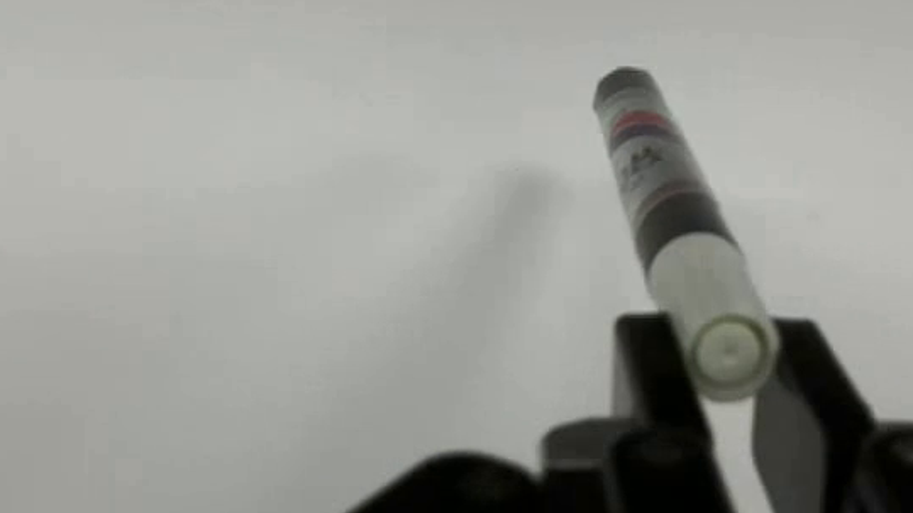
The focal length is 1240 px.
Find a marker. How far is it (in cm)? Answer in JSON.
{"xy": [702, 286], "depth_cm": 17.2}
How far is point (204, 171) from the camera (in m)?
0.33
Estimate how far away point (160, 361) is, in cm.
32.2
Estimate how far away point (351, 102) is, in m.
0.34
